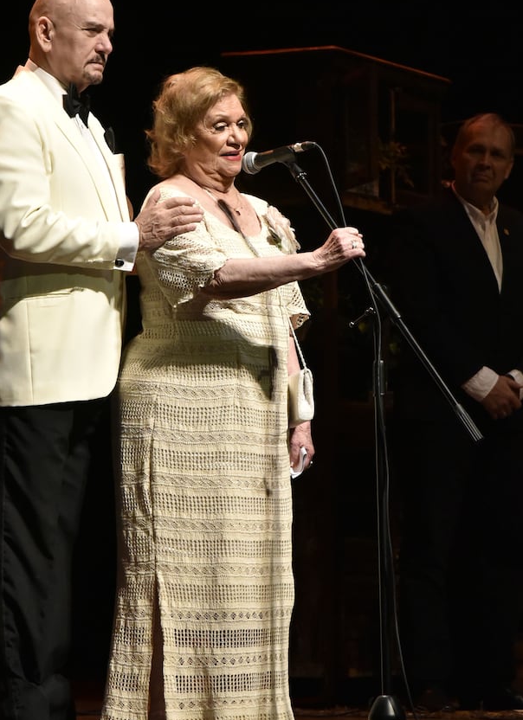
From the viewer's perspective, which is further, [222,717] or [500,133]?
[500,133]

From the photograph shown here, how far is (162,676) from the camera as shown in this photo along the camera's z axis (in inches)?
275

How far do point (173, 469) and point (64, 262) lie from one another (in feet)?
2.00

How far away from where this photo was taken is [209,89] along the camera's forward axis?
7417 mm

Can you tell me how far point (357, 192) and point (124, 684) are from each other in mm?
3729

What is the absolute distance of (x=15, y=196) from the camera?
22.0 feet

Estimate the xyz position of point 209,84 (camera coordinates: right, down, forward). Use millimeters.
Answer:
(-123, -661, 7436)

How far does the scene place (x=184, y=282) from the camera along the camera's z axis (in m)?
7.05

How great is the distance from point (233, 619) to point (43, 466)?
1.87ft

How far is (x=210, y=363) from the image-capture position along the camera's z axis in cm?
718

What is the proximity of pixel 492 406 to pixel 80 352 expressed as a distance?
2.85m

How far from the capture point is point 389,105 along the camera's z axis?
1056cm

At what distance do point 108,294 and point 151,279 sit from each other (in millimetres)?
210

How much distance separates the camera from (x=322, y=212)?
664 centimetres

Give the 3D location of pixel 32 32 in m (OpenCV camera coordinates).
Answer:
(-0.52, -0.75, 7.11)

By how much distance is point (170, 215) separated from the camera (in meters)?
6.91

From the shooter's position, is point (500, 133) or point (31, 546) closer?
point (31, 546)

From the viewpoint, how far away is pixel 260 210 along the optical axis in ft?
25.3

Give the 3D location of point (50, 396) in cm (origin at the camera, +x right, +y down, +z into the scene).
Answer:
(-46, 8, 677)

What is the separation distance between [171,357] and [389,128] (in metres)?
3.52
